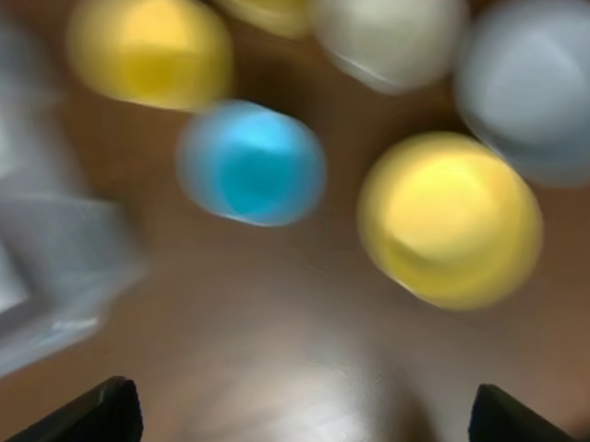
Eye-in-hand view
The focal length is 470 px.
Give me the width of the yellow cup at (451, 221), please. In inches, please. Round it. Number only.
6
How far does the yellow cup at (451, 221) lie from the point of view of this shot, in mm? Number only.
388
